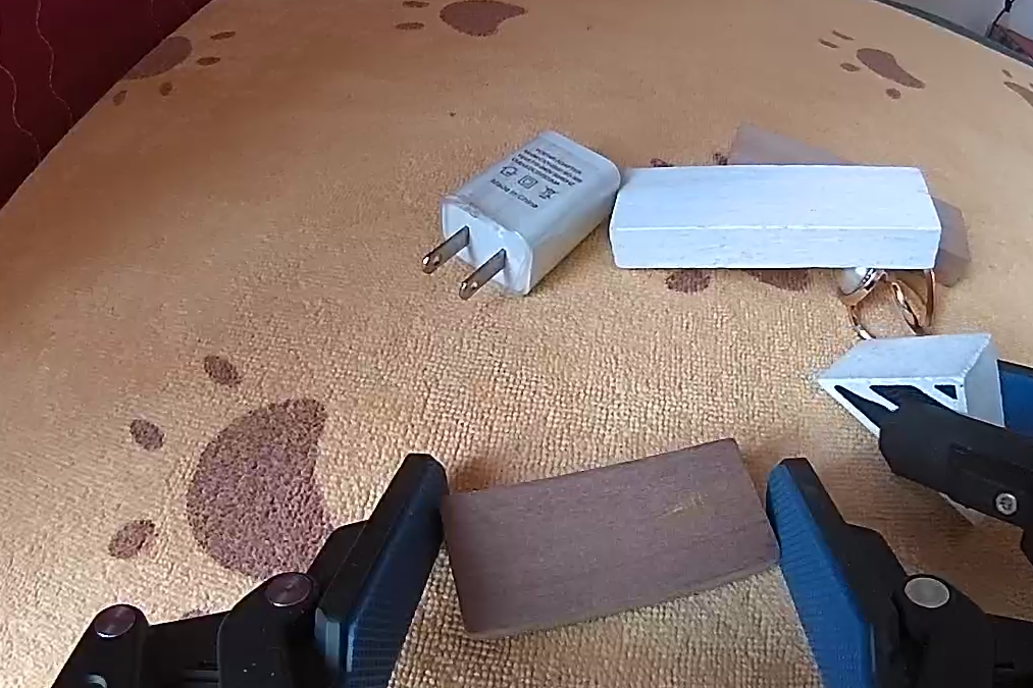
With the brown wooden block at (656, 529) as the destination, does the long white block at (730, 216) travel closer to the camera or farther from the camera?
Closer
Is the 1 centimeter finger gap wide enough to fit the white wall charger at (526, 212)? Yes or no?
No
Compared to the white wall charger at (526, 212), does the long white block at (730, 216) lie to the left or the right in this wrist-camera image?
Right
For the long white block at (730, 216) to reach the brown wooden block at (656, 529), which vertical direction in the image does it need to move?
Down
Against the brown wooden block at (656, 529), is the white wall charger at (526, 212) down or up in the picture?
Up
